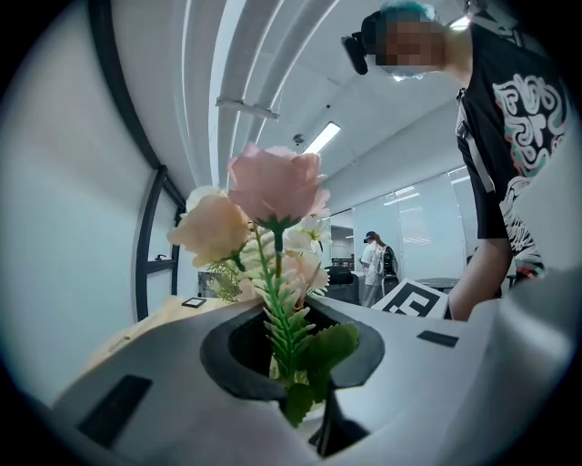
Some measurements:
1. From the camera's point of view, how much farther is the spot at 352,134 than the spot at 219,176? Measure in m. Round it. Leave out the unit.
0.8
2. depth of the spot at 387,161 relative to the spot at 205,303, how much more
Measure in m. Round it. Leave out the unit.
1.7
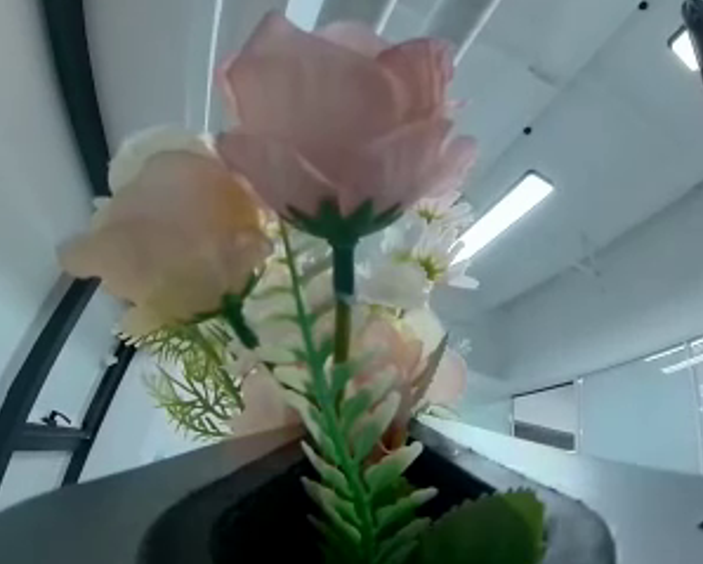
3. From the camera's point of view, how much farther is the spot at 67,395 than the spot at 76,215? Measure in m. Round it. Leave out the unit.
0.4
